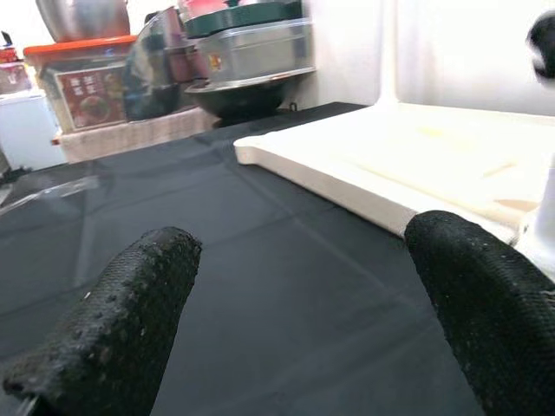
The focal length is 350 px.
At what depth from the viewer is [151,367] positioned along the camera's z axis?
7.1 centimetres

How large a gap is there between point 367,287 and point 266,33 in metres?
0.913

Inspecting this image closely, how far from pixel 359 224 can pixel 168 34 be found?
1.266 metres

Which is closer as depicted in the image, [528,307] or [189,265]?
[528,307]

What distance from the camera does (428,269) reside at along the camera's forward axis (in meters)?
0.091

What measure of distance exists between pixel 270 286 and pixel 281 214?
0.443ft

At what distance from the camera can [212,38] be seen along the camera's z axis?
1030 mm

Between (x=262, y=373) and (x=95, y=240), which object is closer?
(x=262, y=373)

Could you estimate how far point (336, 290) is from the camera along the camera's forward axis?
11.10 inches

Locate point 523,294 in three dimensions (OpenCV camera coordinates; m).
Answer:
(0.042, 0.016, 0.062)

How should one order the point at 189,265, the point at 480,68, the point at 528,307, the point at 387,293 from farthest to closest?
the point at 480,68
the point at 387,293
the point at 189,265
the point at 528,307

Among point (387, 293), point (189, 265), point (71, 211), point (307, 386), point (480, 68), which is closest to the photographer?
point (189, 265)

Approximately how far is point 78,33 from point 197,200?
1.053 meters

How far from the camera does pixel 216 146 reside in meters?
0.744

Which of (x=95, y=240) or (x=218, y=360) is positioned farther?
(x=95, y=240)

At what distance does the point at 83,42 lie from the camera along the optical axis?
1154mm

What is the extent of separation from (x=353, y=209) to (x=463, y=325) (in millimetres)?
327

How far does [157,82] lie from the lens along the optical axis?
130.7 centimetres

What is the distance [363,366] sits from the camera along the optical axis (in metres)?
0.214

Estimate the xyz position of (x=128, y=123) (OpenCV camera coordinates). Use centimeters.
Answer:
(-54.5, -27.9, 125.7)

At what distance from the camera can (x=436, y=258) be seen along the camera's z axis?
0.087m

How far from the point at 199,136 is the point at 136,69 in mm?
590

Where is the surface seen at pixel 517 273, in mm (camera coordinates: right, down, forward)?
(44, 13, 66)
